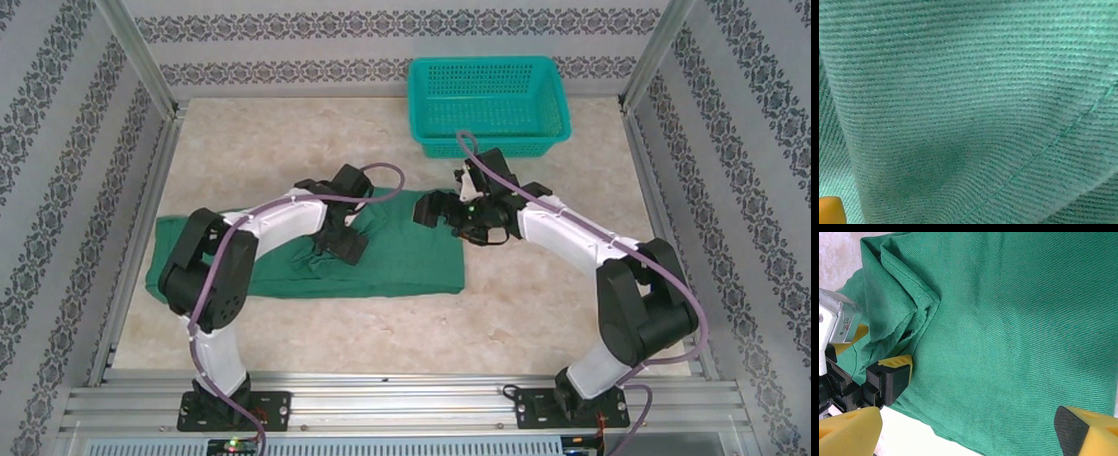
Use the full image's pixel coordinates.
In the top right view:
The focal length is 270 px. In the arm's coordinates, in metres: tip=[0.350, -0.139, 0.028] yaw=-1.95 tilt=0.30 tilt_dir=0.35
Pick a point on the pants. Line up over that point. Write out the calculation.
Pants: pixel (980, 104)
Spot straight below the gripper: (971, 212)
Offset right in the image: about 0.005 m
Offset up in the image: about 0.041 m
Image right, in the arm's axes = (cos(yaw), sin(yaw)) = (cos(-1.95), sin(-1.95)) = (-0.370, -0.929)
Image up, in the arm's axes = (-sin(yaw), cos(yaw)) = (0.929, -0.370)
Move = offset right * image right + offset up * image up = 0.005 * (-0.370, -0.929) + 0.041 * (0.929, -0.370) = (0.036, -0.020) m
Goal = tip + move = (0.350, -0.139) + (0.036, -0.020) = (0.386, -0.159) m
Length of the move = sqrt(0.036^2 + (-0.020)^2) = 0.041 m
Lined up to begin with (within 0.02 m)? 0.041 >= 0.02, so no
